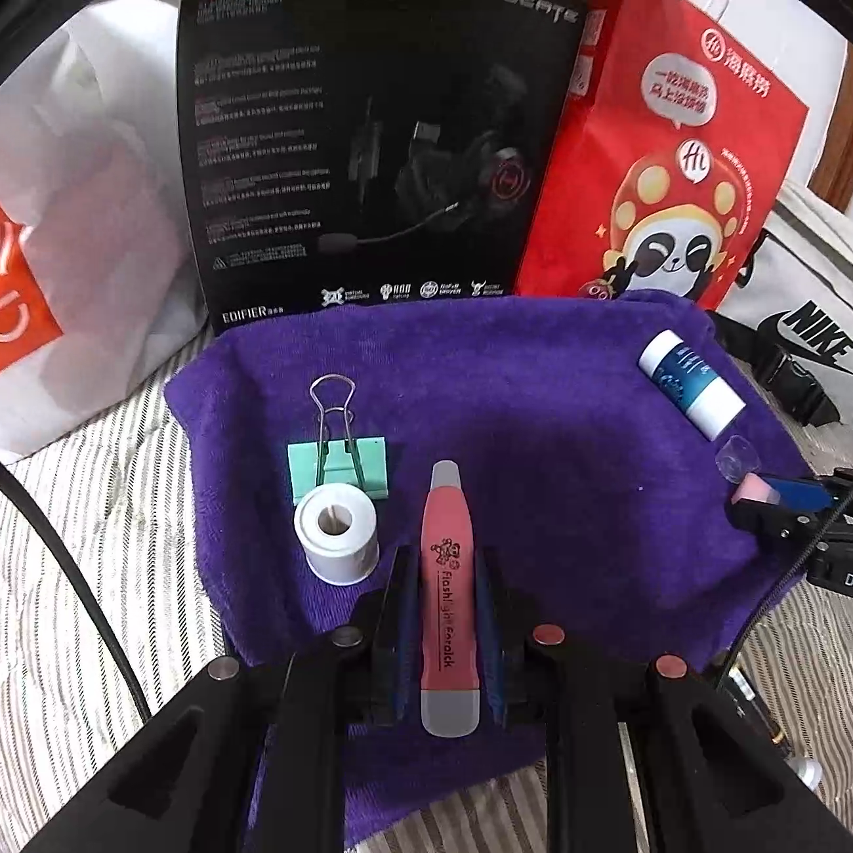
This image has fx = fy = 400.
- Planning a pinch grasp: is the white tape roll narrower than the 1.5 centimetres finger gap?
- no
- Okay, the purple towel versus the white tape roll: which one's closer to the camera?
- the white tape roll
- Which one's further back, the green binder clip or the red panda bag at (x=620, y=173)?
- the red panda bag
- The purple towel at (x=598, y=493) and the red panda bag at (x=620, y=173): distance, in cm? Say it as you would aloud.
- twenty centimetres
